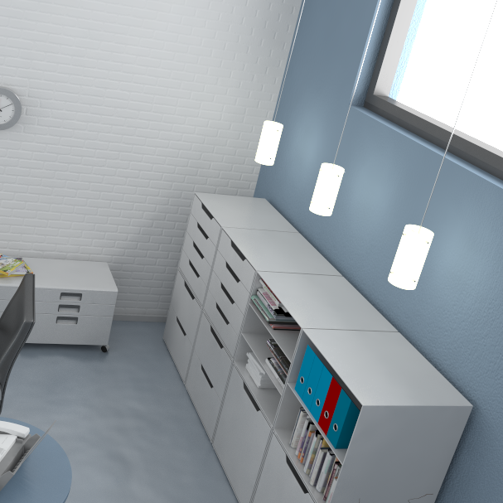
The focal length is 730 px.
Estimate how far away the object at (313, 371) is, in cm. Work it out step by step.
Endpoints: (307, 345), (308, 405)
Actual span ≈ 27.9 cm
Span in pixels = √((308 - 307)² + (405 - 345)²) = 60 px
Distance from the camera = focal length × actual span / span in pixels = 730 × 27.9 / 60 = 339.4 cm
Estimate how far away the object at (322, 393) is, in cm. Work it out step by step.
Endpoints: (320, 363), (343, 419)
Actual span ≈ 26.9 cm
Span in pixels = √((343 - 320)² + (419 - 363)²) = 61 px
Distance from the camera = focal length × actual span / span in pixels = 730 × 26.9 / 61 = 321.9 cm
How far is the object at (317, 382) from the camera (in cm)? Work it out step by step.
Endpoints: (307, 348), (318, 417)
Actual span ≈ 32.0 cm
Span in pixels = √((318 - 307)² + (417 - 348)²) = 70 px
Distance from the camera = focal length × actual span / span in pixels = 730 × 32.0 / 70 = 333.7 cm
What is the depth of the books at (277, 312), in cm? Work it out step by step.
Endpoints: (250, 299), (297, 326)
Actual span ≈ 29.0 cm
Span in pixels = √((297 - 250)² + (326 - 299)²) = 54 px
Distance from the camera = focal length × actual span / span in pixels = 730 × 29.0 / 54 = 392.0 cm
